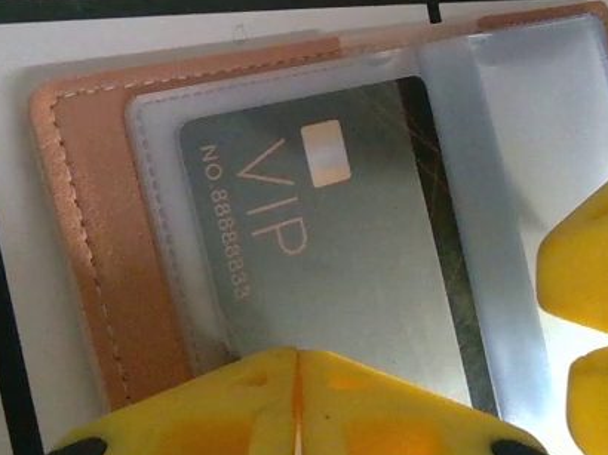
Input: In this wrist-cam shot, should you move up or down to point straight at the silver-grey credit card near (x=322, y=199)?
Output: Up.
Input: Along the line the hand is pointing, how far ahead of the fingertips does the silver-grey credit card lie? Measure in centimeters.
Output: ~2.3 centimeters.
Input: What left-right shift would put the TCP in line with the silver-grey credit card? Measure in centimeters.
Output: Right by 0.5 centimeters.
